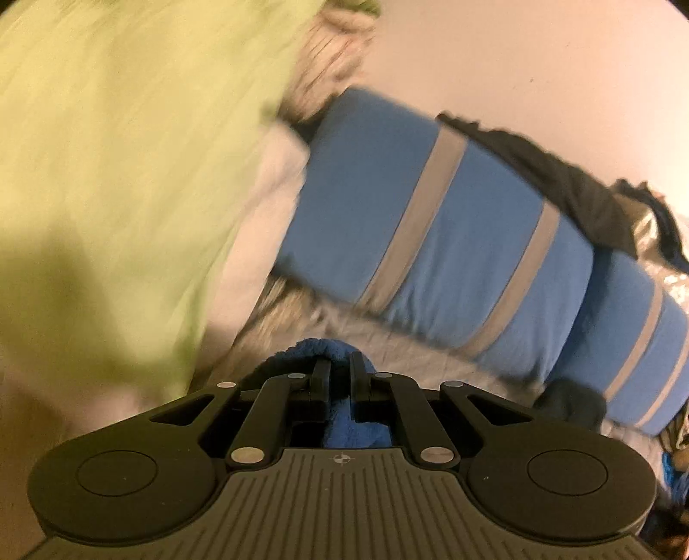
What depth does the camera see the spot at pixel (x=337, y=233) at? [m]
0.409 m
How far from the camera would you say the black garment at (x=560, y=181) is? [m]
0.430 m
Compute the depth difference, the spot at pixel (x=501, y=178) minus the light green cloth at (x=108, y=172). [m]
0.302 m
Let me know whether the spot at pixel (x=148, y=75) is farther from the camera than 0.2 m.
Nope
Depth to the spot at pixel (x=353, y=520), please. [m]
0.043 m
